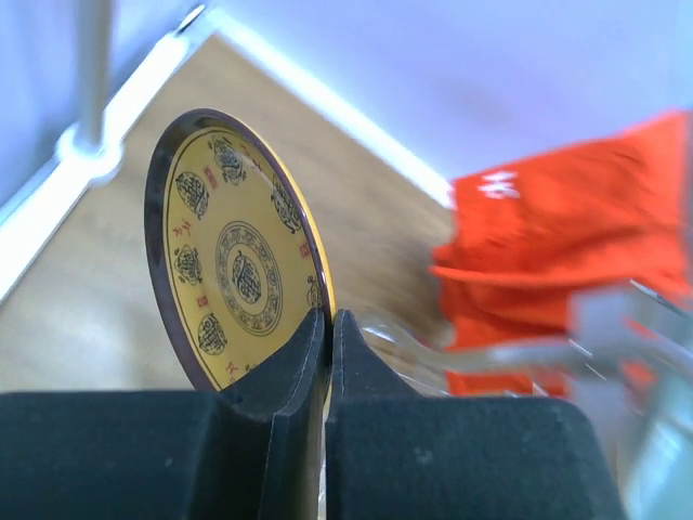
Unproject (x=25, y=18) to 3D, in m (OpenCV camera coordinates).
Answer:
(-0.231, -0.176, 0.300)

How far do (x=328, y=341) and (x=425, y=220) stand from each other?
58.2 cm

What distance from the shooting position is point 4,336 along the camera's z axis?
386 millimetres

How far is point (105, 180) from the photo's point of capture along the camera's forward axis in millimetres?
455

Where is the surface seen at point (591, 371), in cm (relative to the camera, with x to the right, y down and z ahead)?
(12.5, 5.4, 21.6)

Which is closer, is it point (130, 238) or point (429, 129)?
point (130, 238)

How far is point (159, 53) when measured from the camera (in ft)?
1.712

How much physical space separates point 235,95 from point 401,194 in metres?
0.282

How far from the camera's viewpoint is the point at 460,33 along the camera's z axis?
50.2 centimetres

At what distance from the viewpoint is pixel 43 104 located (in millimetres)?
376

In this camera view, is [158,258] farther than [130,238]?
No

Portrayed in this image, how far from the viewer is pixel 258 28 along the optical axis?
59.3 cm

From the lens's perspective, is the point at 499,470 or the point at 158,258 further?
the point at 158,258

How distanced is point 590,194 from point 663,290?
0.102 metres

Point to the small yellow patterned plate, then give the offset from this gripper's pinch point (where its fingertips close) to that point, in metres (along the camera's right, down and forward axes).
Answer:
(233, 260), offset (-0.048, -0.021, 0.049)

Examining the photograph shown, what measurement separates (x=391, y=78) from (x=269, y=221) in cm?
48.8

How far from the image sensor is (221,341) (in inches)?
8.53

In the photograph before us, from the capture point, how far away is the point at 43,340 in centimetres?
39.8
